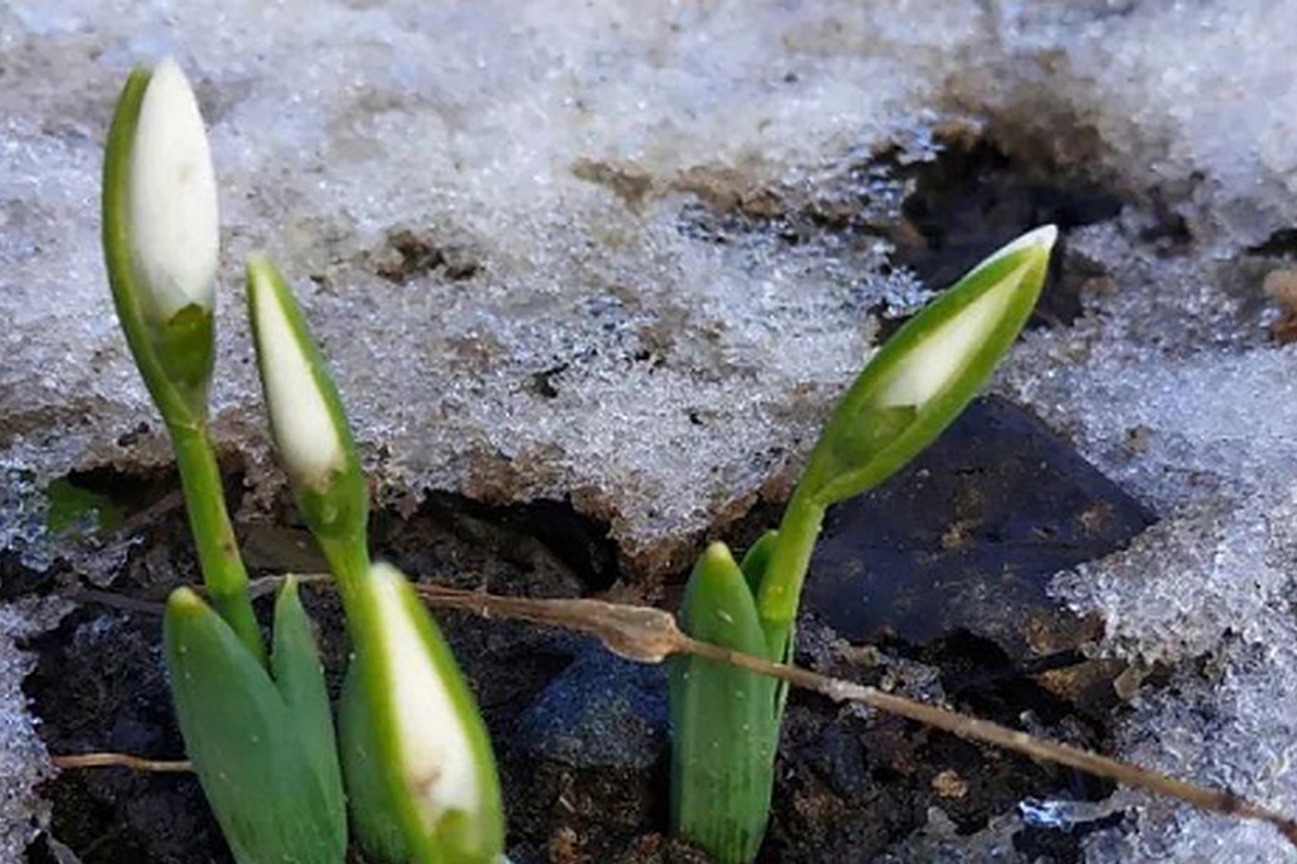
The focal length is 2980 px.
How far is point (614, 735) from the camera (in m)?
0.27
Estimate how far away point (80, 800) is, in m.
0.28
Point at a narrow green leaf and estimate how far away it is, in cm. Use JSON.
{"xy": [261, 785], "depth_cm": 24.1}
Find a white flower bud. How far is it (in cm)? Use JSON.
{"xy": [423, 708], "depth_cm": 20.2}
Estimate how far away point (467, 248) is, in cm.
35.2
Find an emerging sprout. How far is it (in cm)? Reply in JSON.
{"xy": [225, 638], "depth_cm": 23.3}
